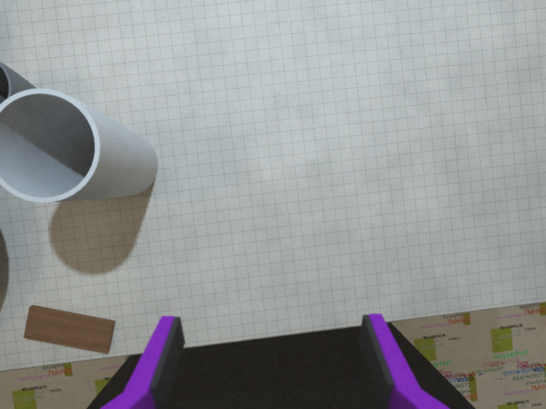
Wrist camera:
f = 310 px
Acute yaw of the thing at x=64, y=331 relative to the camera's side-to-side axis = 12 deg
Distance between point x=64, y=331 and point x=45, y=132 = 0.175 metres
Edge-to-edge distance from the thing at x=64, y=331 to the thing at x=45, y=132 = 0.111 metres
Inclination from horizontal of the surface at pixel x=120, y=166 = 89 deg
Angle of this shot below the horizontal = 87 deg
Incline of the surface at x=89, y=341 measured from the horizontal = 0 deg
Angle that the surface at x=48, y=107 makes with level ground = 89 deg
